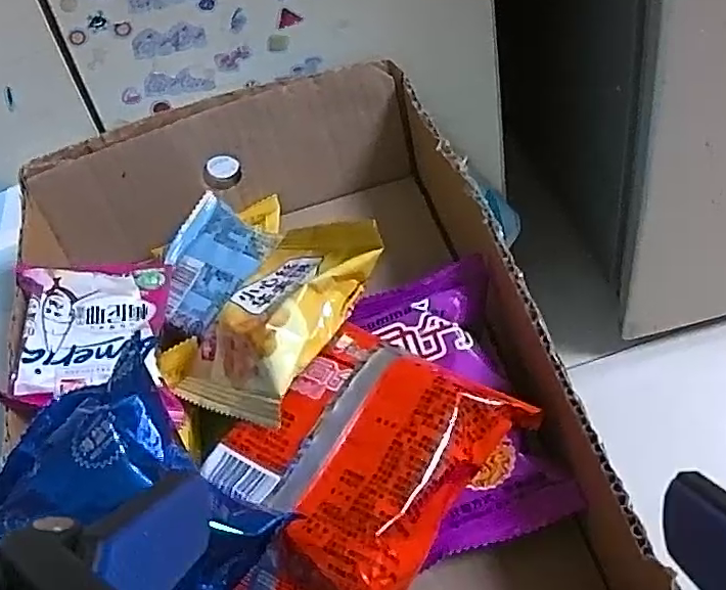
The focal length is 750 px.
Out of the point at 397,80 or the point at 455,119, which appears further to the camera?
the point at 455,119

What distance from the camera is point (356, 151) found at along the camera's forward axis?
378mm

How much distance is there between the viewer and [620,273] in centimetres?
60.9

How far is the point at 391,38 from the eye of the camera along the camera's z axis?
0.468m

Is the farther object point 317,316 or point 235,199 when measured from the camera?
point 235,199

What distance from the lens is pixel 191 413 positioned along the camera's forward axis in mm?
285

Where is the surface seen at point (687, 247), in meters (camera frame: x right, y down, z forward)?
(0.242, -0.036, 0.533)

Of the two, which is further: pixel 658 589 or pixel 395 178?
pixel 395 178

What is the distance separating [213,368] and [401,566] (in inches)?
4.01

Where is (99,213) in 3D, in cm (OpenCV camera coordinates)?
(-13.2, -4.0, 36.4)

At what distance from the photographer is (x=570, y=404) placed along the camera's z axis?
0.767ft

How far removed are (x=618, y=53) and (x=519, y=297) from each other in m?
0.302

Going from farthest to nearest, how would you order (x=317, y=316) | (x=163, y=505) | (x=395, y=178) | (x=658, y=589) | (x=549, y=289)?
(x=549, y=289), (x=395, y=178), (x=317, y=316), (x=658, y=589), (x=163, y=505)

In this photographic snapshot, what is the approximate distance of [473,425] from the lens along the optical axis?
0.235 meters

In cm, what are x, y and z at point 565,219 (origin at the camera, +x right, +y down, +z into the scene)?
(19.4, -7.3, 71.4)

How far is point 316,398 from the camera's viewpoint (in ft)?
0.820

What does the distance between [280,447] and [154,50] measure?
294 millimetres

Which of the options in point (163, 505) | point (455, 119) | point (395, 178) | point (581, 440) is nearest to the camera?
point (163, 505)

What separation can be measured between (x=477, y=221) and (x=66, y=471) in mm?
180

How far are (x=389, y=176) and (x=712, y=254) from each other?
0.300 meters

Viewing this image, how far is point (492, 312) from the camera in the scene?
0.292 metres

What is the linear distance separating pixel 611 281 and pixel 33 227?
1.526 ft

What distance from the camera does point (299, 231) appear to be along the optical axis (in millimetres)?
307
